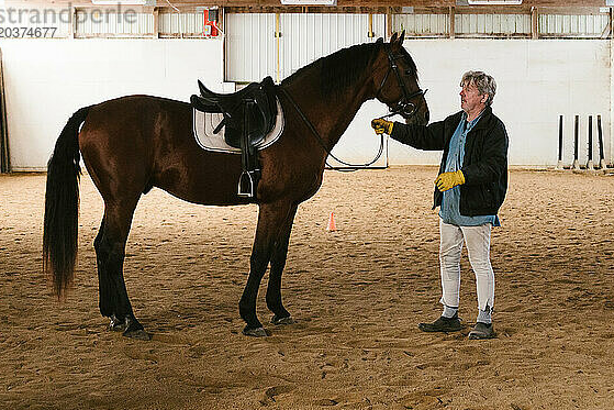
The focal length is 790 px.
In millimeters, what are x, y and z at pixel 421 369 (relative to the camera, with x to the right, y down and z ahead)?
(566, 816, 3925)

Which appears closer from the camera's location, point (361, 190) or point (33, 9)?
point (361, 190)

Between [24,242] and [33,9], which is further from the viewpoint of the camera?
[33,9]

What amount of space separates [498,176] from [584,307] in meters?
1.56

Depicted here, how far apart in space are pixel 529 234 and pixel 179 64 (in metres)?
14.6

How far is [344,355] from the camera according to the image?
4.17 meters

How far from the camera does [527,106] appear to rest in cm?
2208

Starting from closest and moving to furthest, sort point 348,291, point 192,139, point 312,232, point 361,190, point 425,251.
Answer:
1. point 192,139
2. point 348,291
3. point 425,251
4. point 312,232
5. point 361,190

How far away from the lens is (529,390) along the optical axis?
3592 millimetres

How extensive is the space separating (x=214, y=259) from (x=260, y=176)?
2.82 meters

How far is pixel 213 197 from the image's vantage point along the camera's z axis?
4.73m

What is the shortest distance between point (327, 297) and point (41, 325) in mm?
1972

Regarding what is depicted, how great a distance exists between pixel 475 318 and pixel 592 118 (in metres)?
18.6

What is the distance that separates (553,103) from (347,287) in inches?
695

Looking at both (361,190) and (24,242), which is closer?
(24,242)

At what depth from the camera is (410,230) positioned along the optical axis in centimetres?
932

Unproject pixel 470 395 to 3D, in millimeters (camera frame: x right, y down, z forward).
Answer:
(729, 846, 3529)

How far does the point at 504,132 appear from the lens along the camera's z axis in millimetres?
4354

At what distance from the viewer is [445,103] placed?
22.2 meters

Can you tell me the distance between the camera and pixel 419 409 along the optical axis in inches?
132

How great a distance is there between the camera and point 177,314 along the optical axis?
16.8ft

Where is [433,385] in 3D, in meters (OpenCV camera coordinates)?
(0.59, 0.83, 3.67)

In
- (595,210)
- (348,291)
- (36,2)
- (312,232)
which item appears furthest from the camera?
(36,2)
